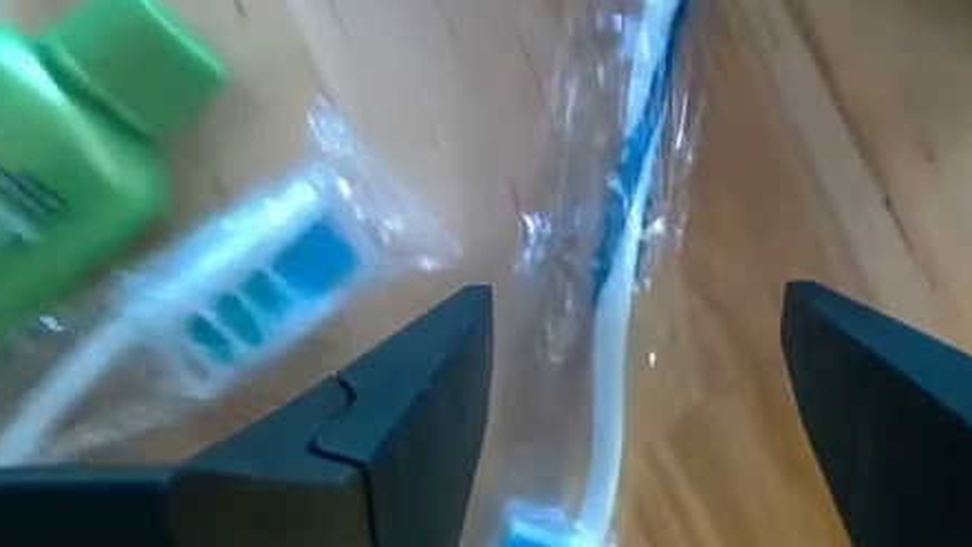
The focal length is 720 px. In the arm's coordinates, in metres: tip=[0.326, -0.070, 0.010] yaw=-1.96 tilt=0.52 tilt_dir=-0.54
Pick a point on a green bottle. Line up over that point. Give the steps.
Green bottle: at (18, 126)
Where the gripper would land: (634, 303)
Gap right in the picture: about -0.090 m
Gap up in the picture: about 0.025 m
Picture right, in the arm's axes = (cos(yaw), sin(yaw)) = (cos(-1.96), sin(-1.96)) = (-0.379, -0.925)
Picture up, in the arm's axes = (-sin(yaw), cos(yaw)) = (0.925, -0.379)
Move = gap right * picture right + gap up * picture up = -0.090 * (-0.379, -0.925) + 0.025 * (0.925, -0.379) = (0.057, 0.074) m
Goal = tip + move = (0.326, -0.070) + (0.057, 0.074) = (0.383, 0.004) m
Distance to move = sqrt(0.057^2 + 0.074^2) = 0.093 m
Lined up to begin with (within 0.02 m)? 0.093 >= 0.02, so no
